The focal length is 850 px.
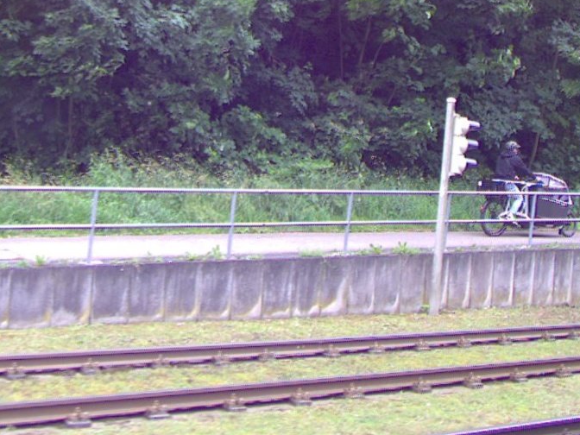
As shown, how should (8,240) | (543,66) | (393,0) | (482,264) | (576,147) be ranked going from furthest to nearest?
(576,147)
(543,66)
(393,0)
(482,264)
(8,240)

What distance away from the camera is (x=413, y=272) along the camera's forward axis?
13.3 m

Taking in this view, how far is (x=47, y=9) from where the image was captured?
1517cm

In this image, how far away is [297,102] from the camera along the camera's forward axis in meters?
18.4

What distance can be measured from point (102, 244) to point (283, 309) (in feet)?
8.58

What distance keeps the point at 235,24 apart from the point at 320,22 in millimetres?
7902

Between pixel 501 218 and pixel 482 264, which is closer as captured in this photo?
pixel 482 264

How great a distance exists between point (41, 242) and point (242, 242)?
2868 mm

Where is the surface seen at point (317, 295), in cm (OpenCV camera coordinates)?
(36, 105, 1215)

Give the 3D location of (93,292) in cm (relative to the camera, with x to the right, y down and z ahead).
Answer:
(-236, 86, 1008)

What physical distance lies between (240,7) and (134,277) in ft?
22.0

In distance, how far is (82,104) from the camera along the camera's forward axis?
16.4 m

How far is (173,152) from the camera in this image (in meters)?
17.5

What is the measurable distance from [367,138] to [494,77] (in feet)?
14.8

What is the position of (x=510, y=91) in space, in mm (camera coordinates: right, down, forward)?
(5372, -3004, 21483)

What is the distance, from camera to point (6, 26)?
14702 mm

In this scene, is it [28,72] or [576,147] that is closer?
[28,72]

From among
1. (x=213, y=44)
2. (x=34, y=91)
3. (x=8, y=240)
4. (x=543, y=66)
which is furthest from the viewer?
(x=543, y=66)

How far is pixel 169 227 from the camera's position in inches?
527

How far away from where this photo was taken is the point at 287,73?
2141 centimetres

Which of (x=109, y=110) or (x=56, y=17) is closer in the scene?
(x=56, y=17)

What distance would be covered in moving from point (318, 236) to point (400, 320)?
226 centimetres

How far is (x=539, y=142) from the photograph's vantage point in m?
23.5
